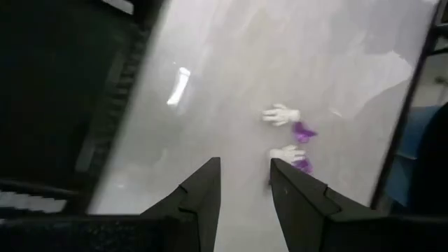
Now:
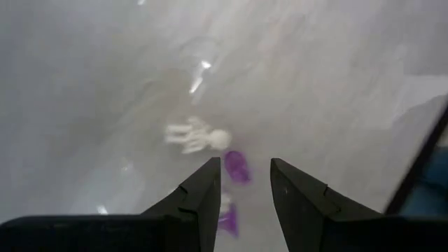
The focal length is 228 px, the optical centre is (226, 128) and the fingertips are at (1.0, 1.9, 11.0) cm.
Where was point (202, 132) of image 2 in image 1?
[285, 112]
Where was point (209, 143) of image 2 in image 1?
[290, 118]
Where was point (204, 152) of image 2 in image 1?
[287, 123]
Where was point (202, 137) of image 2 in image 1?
[286, 115]
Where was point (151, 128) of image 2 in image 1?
[252, 108]
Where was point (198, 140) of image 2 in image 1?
[283, 117]
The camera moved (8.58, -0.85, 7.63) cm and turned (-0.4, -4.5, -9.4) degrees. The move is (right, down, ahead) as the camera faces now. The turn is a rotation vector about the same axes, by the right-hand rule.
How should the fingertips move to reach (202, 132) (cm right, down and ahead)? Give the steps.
Same point in image 1: (285, 112)
Lens distortion: small
Corrected for the turn = (285, 112) rotated by (0.4, 4.5, 9.4) degrees = (307, 122)
Shift in x = 307 - 202 = 105 px
Pixels from centre = 307 - 226 = 81 px
Depth = (focal length × move right - pixels from centre × move ahead) / shift = (228 × 8.58 - 81 × 7.63) / 105 = (1956.24 - 618.03) / 105 = 1338.21 / 105 = 12.7 cm
Right of the camera = (x - centre x) × depth / focal length = (202 - 226) × 12.7 / 228 = -1.3 cm
Down from the camera = (y - centre y) × depth / focal length = (132 - 128) × 12.7 / 228 = 0.2 cm
Offset = (right, down, depth) - fingertips = (-1.3, 0.2, 12.7) - (1.0, 1.9, 11.0) = (-2.3, -1.7, 1.7) cm
Between the fingers? no
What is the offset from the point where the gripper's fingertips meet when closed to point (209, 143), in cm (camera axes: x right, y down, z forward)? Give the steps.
Same point in image 1: (290, 118)
Lens distortion: small
Corrected for the turn = (290, 118) rotated by (0.4, 4.5, 9.4) degrees = (311, 128)
Shift in x = 311 - 209 = 102 px
Pixels from centre = 311 - 226 = 85 px
Depth = (focal length × move right - pixels from centre × move ahead) / shift = (228 × 8.58 - 85 × 7.63) / 102 = (1956.24 - 648.55) / 102 = 1307.69 / 102 = 12.8 cm
Right of the camera = (x - centre x) × depth / focal length = (209 - 226) × 12.8 / 228 = -1.0 cm
Down from the camera = (y - centre y) × depth / focal length = (143 - 128) × 12.8 / 228 = 0.8 cm
Offset = (right, down, depth) - fingertips = (-1.0, 0.8, 12.8) - (1.0, 1.9, 11.0) = (-2.0, -1.1, 1.8) cm
Between the fingers? no
